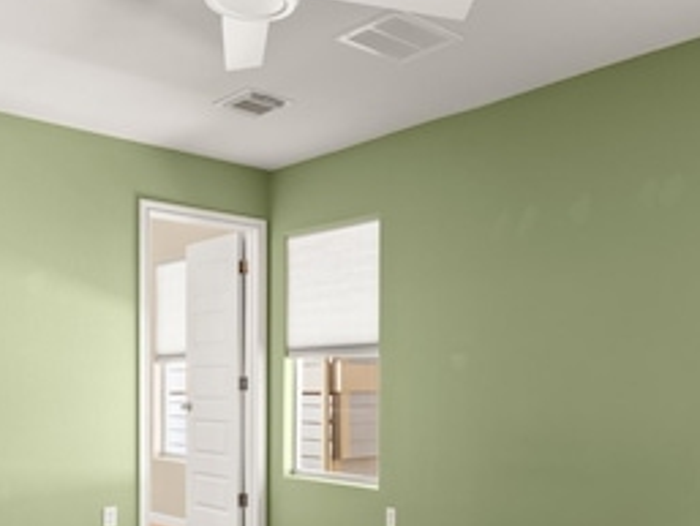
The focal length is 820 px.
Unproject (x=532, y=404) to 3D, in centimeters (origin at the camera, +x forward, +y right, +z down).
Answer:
(401, 93, 72)

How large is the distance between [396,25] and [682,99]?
4.19 ft

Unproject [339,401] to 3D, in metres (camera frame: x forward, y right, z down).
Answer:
(6.13, -0.06, 1.06)

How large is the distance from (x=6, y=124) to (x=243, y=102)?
53.7 inches

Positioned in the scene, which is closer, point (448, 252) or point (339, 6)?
point (339, 6)

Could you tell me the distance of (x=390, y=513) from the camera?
4736 millimetres

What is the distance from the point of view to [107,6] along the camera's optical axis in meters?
3.48

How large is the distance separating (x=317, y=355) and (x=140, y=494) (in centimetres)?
141

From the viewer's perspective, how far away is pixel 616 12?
10.9 ft

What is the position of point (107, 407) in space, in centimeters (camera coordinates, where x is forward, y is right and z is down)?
(505, -144, 89)

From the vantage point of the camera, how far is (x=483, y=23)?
347 cm

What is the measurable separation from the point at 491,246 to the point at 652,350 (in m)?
1.12

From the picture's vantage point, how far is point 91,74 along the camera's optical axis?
423 cm

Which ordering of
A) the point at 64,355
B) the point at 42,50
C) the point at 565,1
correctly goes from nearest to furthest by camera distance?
the point at 565,1, the point at 42,50, the point at 64,355

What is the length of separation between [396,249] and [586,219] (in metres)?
1.36

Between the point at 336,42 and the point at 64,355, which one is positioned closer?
the point at 336,42

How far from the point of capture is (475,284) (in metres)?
4.42

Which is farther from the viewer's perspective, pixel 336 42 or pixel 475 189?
pixel 475 189

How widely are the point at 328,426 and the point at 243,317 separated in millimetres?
979

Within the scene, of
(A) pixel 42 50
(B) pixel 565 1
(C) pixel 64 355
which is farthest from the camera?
(C) pixel 64 355

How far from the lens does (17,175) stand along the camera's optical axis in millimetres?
4878

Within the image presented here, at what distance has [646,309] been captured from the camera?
3563mm

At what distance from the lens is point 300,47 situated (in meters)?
3.80
